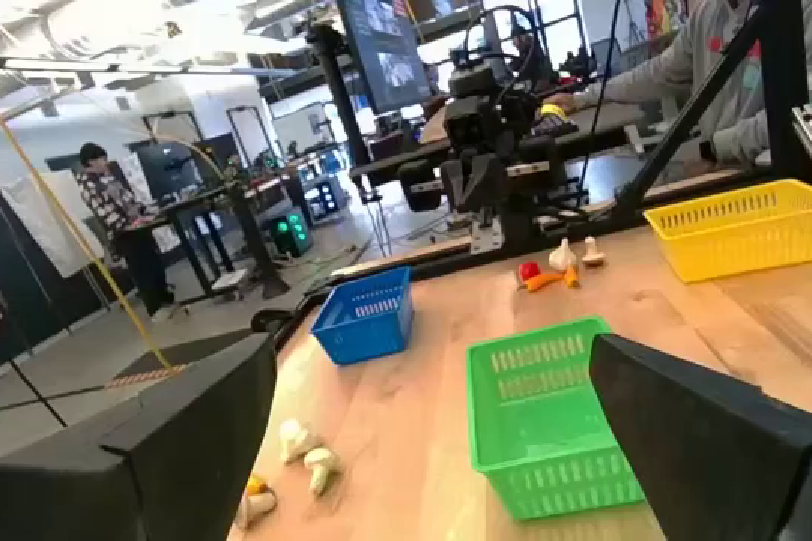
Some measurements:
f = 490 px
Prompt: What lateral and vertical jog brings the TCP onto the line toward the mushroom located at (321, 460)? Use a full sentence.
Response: The lateral and vertical move bringing the gripper in line with the mushroom located at (321, 460) is 7.1 centimetres to the left and 21.7 centimetres down.

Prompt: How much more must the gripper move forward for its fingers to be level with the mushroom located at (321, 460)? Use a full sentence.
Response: In the gripper's forward direction, the gap from the tips to the mushroom located at (321, 460) measures 21.9 centimetres.

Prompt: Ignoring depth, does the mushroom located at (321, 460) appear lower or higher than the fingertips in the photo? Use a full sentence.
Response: The mushroom located at (321, 460) is lower in the photo.

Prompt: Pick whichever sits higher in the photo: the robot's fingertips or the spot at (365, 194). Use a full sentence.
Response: In the photo, the spot at (365, 194) appears higher than the robot's fingertips.

